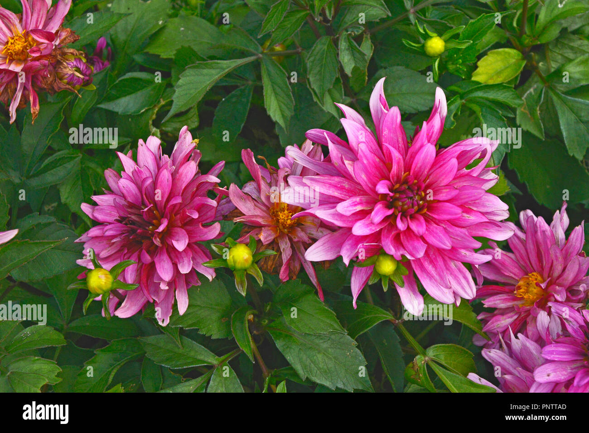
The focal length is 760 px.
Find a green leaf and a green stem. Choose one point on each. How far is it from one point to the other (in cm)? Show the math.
Green leaf: at (322, 358), depth: about 44.0 cm
Green stem: at (284, 52), depth: about 50.1 cm
Offset in the image plane: about 19.2 cm
Depth offset = 50.1 - 44.0 = 6.1 cm
Total distance = sqrt(offset in the image plane^2 + depth offset^2) = sqrt(19.2^2 + 6.1^2) = 20.1 cm
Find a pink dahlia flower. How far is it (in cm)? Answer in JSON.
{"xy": [405, 200], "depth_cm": 40.0}
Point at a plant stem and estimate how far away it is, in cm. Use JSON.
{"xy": [261, 364], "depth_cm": 45.8}
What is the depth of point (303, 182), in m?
0.40
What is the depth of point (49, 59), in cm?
47.0
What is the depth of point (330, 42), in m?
0.47
